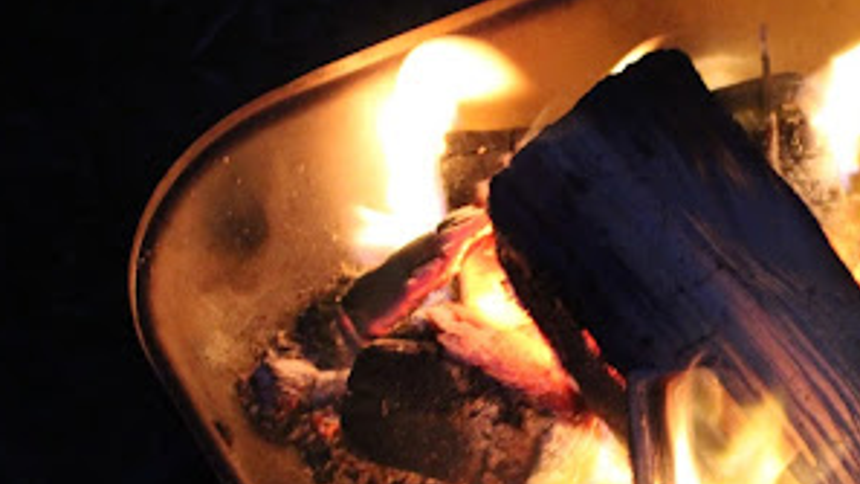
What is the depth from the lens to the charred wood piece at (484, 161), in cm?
148.5
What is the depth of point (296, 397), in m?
1.46
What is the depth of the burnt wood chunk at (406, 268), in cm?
147.5
